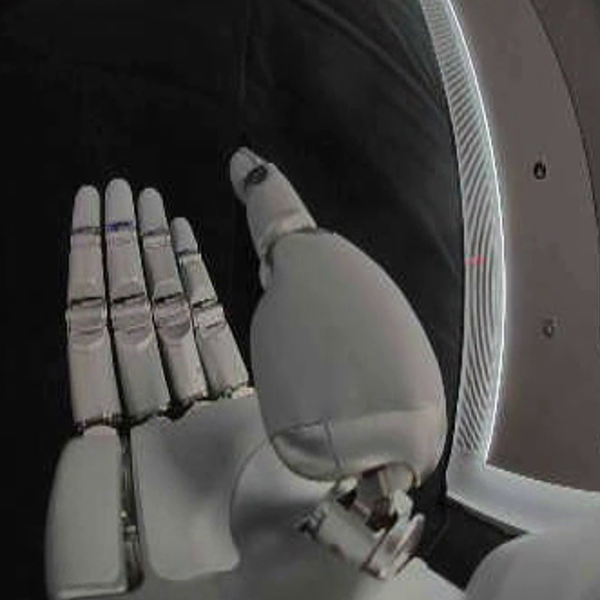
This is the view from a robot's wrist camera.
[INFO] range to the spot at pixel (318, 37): 56.6 cm.
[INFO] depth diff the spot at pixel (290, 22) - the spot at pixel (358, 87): -12.7 cm.
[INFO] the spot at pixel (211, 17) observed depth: 40.6 cm.
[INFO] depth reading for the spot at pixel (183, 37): 38.0 cm.
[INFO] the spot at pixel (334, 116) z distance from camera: 60.2 cm.
